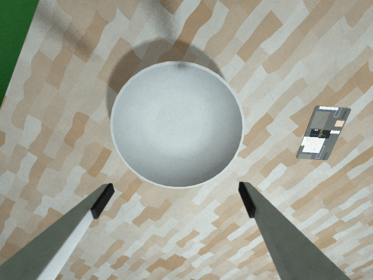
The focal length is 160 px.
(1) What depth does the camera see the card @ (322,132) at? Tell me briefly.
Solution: Close to 24.0 centimetres.
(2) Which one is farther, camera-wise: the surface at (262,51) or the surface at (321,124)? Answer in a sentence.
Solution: The surface at (321,124) lies farther out.
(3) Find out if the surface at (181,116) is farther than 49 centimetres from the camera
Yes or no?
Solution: No
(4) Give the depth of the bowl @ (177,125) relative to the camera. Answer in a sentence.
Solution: It's roughly 23.0 centimetres from the lens.
